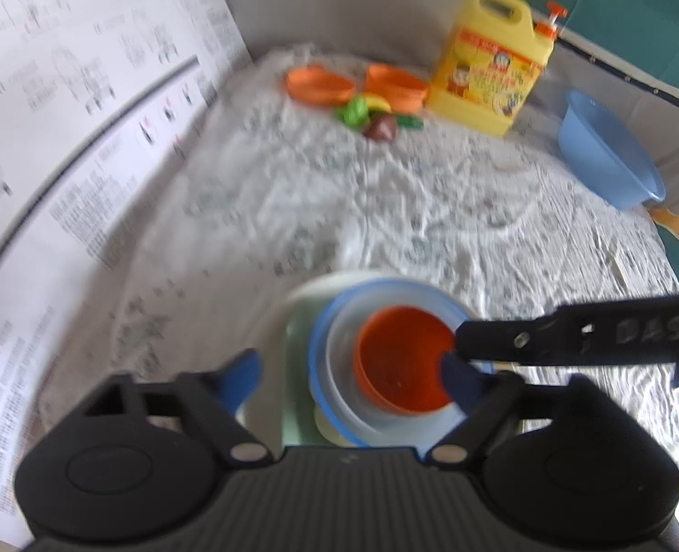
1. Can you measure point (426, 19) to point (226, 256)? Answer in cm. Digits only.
53.2
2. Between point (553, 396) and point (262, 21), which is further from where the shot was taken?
point (262, 21)
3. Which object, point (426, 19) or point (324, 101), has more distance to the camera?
point (426, 19)
